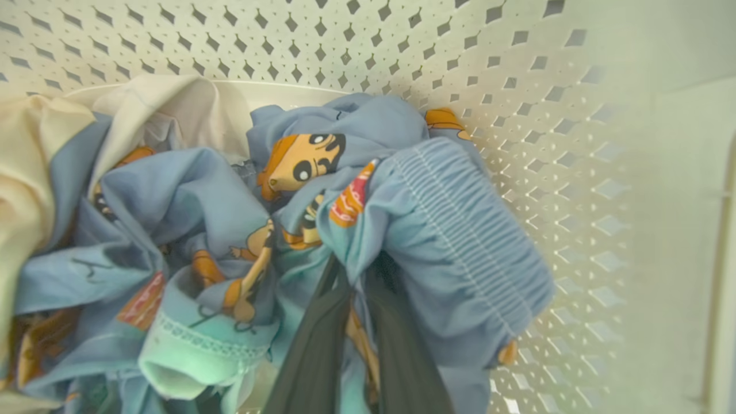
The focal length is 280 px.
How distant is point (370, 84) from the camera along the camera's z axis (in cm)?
13.9

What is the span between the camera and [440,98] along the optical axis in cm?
13.8
